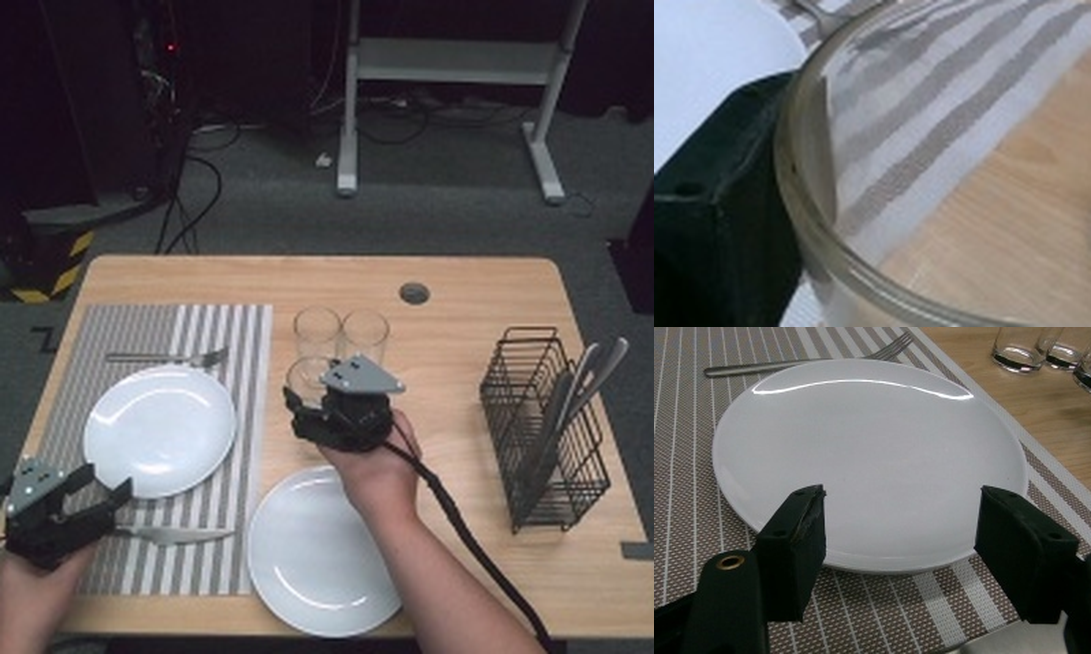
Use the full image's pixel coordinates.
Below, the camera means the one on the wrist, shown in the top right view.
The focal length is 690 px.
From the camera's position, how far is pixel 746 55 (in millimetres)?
300

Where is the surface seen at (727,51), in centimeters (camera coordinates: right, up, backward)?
(-6.2, 4.9, -30.6)

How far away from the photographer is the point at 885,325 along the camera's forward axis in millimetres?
67

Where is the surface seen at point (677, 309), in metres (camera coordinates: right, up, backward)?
(-0.020, -0.015, -0.077)

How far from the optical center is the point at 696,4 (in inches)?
12.74

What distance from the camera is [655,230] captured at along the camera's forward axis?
0.073 meters

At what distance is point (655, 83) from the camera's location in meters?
0.301

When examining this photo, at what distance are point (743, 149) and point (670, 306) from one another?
18mm

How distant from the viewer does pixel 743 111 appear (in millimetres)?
89

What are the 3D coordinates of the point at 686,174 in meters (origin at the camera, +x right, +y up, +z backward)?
(-0.019, -0.001, -0.075)

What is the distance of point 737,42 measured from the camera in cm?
30.6

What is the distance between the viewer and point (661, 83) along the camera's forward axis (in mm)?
300

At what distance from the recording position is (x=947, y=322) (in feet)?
0.203
